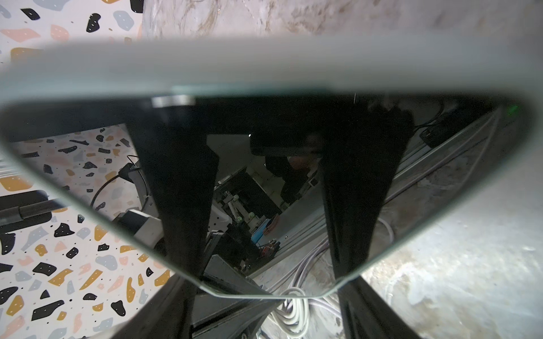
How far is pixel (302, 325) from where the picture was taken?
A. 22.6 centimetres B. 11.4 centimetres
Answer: A
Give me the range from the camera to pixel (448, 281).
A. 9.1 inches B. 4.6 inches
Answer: B
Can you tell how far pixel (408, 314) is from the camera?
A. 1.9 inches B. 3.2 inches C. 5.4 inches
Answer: C
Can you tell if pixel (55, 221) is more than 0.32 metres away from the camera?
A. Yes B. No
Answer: A
